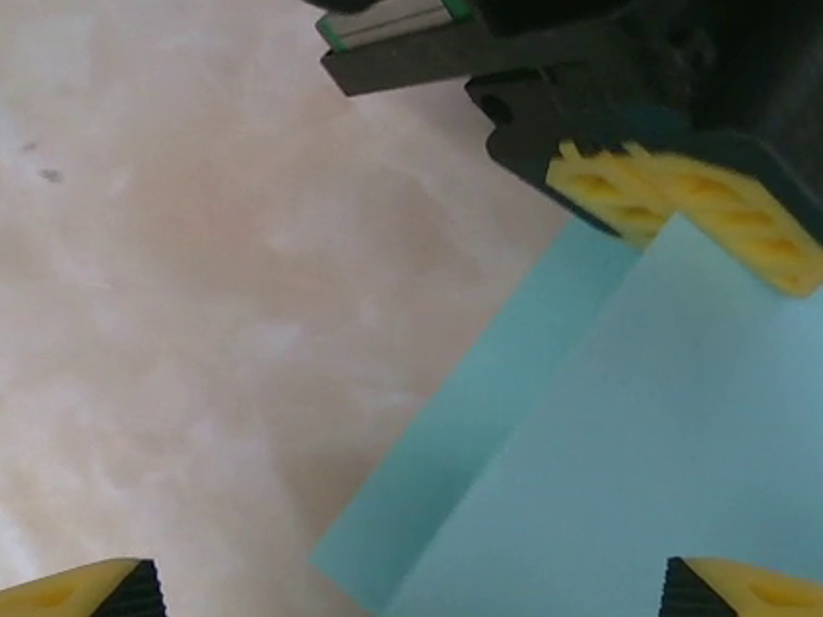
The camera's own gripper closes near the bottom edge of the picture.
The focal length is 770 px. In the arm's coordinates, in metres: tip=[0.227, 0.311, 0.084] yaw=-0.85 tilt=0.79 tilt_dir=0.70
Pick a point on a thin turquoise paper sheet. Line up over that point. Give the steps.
Thin turquoise paper sheet: pixel (726, 416)
Going straight down, the gripper lands at: (409, 591)
Gap right in the image ≈ 0.059 m
Gap up in the image ≈ 0.029 m
Image right, in the arm's axes = (cos(yaw), sin(yaw)) = (cos(-0.85), sin(-0.85)) = (0.660, -0.751)
Image up, in the arm's axes = (-sin(yaw), cos(yaw)) = (0.751, 0.660)
Move = gap right * image right + gap up * image up = 0.059 * (0.660, -0.751) + 0.029 * (0.751, 0.660) = (0.061, -0.025) m
Target = tip + move = (0.227, 0.311) + (0.061, -0.025) = (0.288, 0.286) m
Length of the move = sqrt(0.061^2 + (-0.025)^2) = 0.066 m
Already lined up (within 0.02 m)? 0.066 >= 0.02, so no
